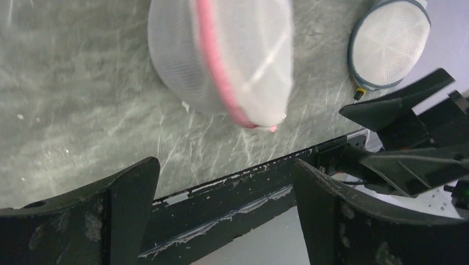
[request] how much to nudge the hand left or right for the bag at (220, 41)
Give it in meters.
[reply] left 0.002 m
[request] From the fingertips, how far forward (along the gripper axis) is the bag at (220, 41)? Give it in meters.
[reply] 0.042 m
